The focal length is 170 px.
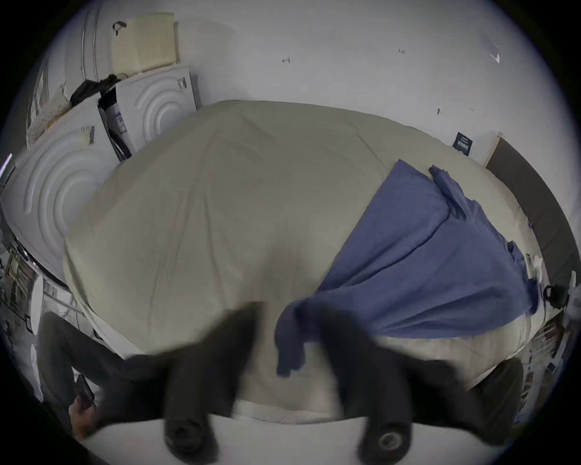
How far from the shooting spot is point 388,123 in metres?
0.684

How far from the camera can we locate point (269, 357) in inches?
5.56

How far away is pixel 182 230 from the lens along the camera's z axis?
229 millimetres

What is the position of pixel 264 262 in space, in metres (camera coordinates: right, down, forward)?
(-0.032, 0.035, 0.203)

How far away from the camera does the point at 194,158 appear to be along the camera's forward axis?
35.5 cm

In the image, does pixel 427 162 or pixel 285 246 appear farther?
pixel 427 162

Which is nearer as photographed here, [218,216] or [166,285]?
[166,285]

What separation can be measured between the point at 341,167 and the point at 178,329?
38.6cm

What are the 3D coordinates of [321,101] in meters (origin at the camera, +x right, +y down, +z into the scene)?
(0.184, -0.778, 0.814)

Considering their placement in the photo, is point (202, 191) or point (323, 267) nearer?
point (323, 267)

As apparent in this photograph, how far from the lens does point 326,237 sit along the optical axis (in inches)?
8.96

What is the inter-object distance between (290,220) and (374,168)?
0.250 metres

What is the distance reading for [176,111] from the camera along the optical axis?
0.677 meters

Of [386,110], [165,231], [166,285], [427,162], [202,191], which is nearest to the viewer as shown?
[166,285]

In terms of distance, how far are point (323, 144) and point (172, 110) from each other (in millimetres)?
902

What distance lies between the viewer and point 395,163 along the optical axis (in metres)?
0.372

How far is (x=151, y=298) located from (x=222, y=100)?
49.10 inches

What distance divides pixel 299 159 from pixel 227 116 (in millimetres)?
489

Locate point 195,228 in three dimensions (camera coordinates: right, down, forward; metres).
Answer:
(-0.142, -0.007, 0.231)

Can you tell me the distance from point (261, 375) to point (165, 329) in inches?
4.78

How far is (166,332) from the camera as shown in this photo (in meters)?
0.143

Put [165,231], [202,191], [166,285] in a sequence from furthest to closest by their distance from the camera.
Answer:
1. [202,191]
2. [165,231]
3. [166,285]

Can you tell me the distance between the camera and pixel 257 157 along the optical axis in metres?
0.345
